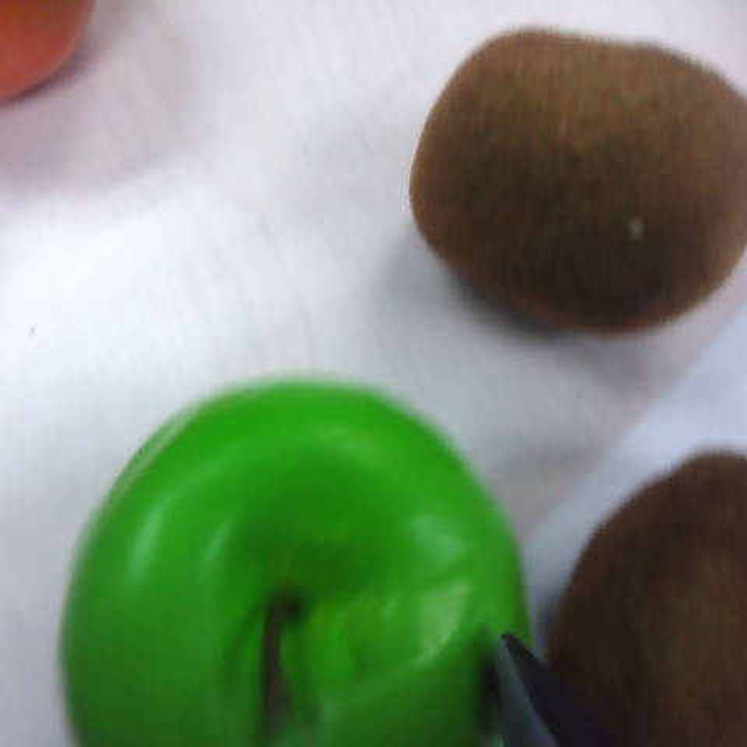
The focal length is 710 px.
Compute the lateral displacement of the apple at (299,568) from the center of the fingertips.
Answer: 1.1 centimeters right.
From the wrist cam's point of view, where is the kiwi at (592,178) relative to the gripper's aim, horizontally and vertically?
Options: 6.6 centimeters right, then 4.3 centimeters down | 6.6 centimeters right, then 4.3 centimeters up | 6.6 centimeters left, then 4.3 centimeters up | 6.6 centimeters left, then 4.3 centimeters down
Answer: 6.6 centimeters right, then 4.3 centimeters up
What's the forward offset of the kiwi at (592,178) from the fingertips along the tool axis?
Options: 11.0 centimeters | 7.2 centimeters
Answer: 7.2 centimeters
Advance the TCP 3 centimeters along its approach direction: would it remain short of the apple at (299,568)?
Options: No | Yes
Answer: No
